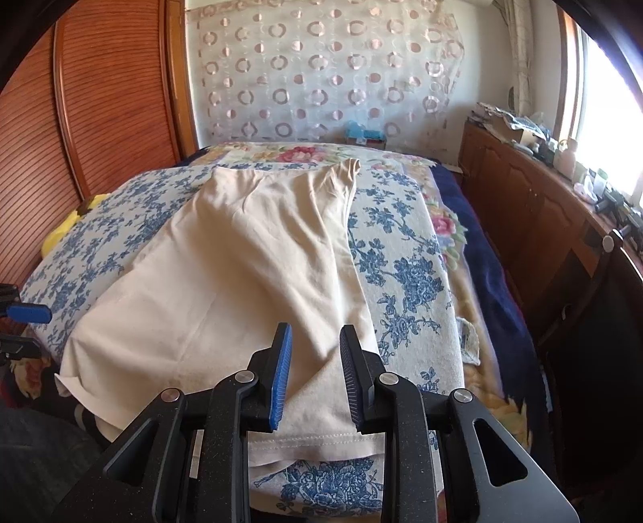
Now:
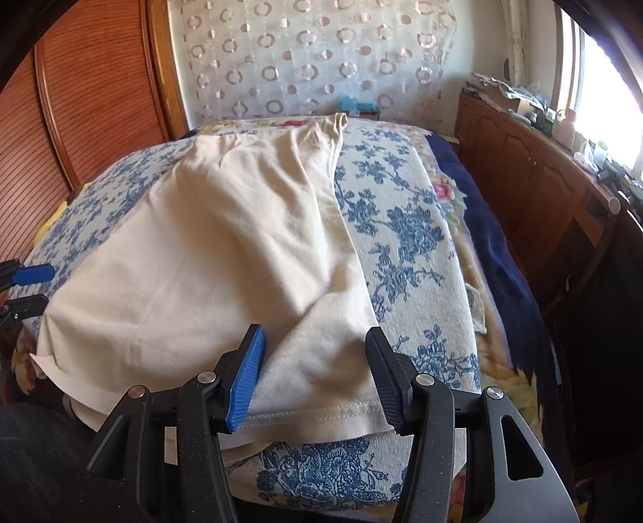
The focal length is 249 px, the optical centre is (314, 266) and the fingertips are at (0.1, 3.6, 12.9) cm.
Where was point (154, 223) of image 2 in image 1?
[180, 259]
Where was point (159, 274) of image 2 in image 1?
[190, 314]
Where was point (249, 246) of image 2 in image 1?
[278, 298]
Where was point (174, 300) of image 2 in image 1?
[208, 341]
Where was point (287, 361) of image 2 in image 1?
[314, 396]
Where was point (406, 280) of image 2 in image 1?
[408, 328]
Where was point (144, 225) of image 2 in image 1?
[170, 260]
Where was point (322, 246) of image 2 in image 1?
[339, 299]
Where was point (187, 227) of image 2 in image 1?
[213, 268]
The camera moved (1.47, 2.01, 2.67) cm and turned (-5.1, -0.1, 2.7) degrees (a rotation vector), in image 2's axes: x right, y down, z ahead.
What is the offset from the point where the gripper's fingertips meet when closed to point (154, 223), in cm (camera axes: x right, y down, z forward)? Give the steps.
Match in image 1: (180, 259)
Lens distortion: too large to triangulate
Estimated depth ~ 19.7 cm
Right of the camera ~ -15.1 cm
Down from the camera ~ -4.1 cm
Offset = (right, down, depth) - fingertips = (-15.1, -4.1, 19.7) - (0.1, 3.6, 12.9) = (-15.2, -7.7, 6.8) cm
Would the fingertips close on that exact spot? no
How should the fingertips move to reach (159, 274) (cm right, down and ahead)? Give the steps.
Match in image 1: (190, 314)
Lens distortion: too large to triangulate
Estimated depth ~ 15.0 cm
Right of the camera ~ -11.0 cm
Down from the camera ~ 0.6 cm
Offset = (right, down, depth) - fingertips = (-11.0, 0.6, 15.0) - (0.1, 3.6, 12.9) = (-11.1, -3.0, 2.1) cm
Would the fingertips close on that exact spot? no
